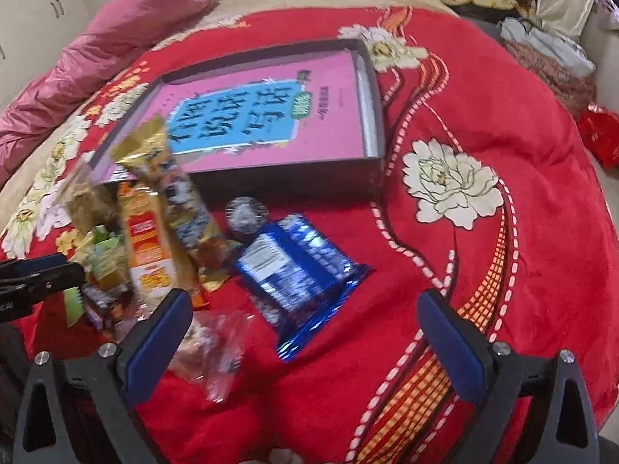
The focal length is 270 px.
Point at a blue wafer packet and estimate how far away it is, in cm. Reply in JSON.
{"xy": [297, 275], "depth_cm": 14.2}
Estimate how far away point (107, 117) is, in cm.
33.7
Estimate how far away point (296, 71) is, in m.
0.306
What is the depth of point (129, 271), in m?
0.161
